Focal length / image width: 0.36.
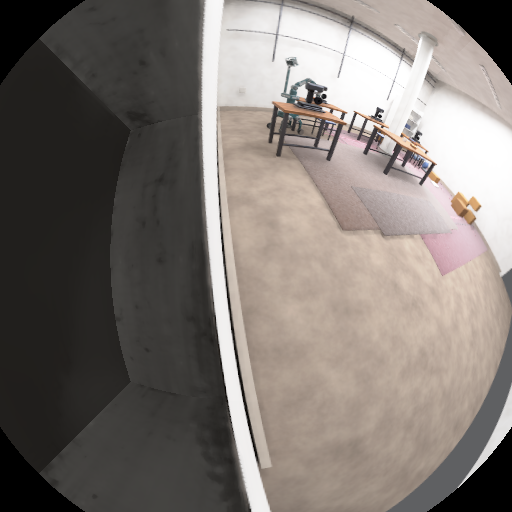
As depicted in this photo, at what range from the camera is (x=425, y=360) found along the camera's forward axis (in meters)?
1.030

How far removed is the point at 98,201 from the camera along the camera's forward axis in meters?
0.107

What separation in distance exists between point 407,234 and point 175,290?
269.1 cm

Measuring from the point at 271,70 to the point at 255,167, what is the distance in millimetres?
3934

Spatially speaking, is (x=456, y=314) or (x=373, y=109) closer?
(x=456, y=314)

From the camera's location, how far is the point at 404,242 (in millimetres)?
1822

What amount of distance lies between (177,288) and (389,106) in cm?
822.1

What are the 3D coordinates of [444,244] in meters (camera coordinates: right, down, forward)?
(3.221, -0.197, 1.991)

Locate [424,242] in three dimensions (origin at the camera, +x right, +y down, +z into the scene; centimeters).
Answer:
(244.2, -19.6, 190.0)

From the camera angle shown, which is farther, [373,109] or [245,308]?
[373,109]

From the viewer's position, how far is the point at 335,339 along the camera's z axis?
1161 mm

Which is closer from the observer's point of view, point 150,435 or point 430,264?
point 150,435

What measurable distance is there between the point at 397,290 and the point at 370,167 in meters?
2.645

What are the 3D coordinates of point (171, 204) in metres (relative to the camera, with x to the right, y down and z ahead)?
(-0.177, -0.108, 0.352)

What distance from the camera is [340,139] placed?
355.9cm

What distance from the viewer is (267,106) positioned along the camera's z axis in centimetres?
414.4

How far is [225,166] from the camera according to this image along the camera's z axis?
2189 mm

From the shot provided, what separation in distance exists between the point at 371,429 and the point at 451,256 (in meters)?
2.959

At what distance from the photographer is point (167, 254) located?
0.309m

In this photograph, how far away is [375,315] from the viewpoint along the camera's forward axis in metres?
1.279

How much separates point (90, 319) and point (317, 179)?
2.547m

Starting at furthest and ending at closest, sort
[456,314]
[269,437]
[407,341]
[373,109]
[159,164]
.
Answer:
[373,109], [456,314], [407,341], [269,437], [159,164]

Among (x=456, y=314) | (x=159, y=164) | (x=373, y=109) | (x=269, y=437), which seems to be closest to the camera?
(x=159, y=164)
